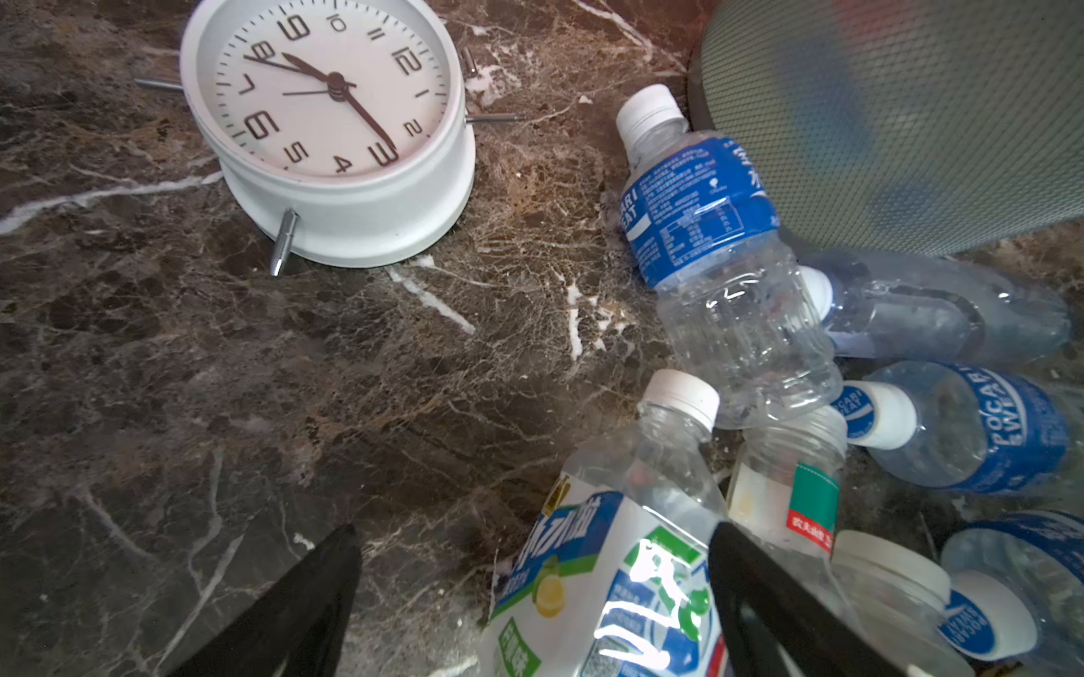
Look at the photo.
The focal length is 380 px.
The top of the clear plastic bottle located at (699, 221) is 6.4 cm above the floor.
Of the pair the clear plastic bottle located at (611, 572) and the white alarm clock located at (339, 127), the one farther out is the white alarm clock.
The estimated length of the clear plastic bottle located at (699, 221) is 16.0 cm.
